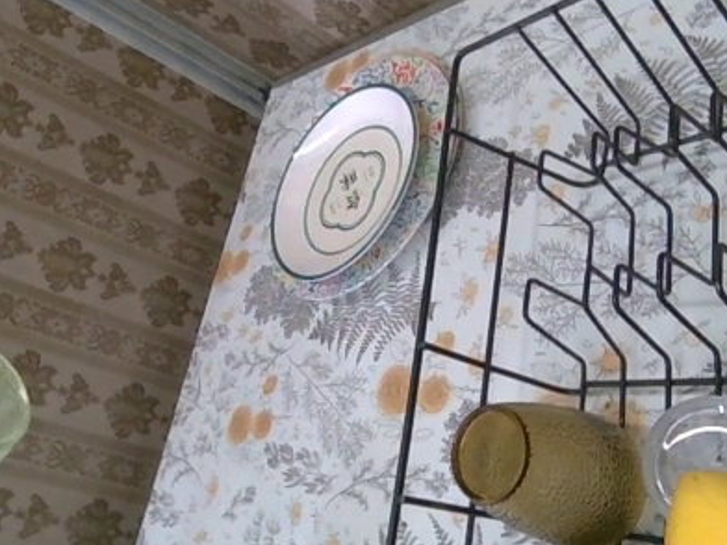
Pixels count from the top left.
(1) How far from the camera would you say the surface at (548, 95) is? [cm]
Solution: 57.2 centimeters
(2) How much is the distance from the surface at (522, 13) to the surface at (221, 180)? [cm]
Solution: 49.7 centimeters
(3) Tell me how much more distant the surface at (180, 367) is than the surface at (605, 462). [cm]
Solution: 55.7 centimeters
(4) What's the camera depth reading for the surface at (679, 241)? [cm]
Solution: 45.0 centimeters
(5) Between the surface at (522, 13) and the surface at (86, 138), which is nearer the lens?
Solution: the surface at (522, 13)
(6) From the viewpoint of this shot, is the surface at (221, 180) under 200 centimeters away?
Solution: yes
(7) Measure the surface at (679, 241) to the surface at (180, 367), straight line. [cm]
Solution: 65.7 centimeters
